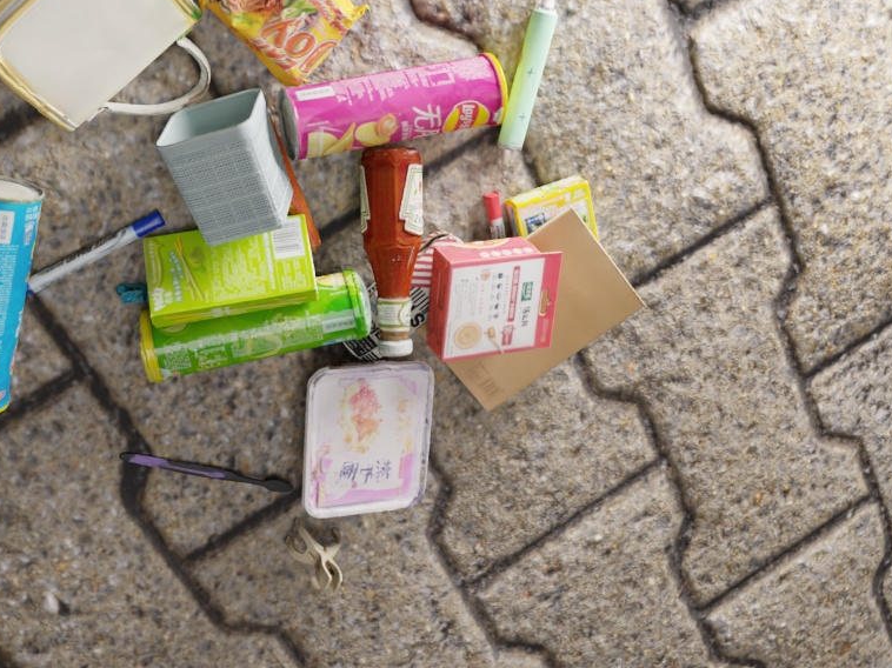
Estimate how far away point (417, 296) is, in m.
1.08
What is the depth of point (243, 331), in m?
1.01
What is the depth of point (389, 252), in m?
1.03
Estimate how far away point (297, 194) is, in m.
1.04
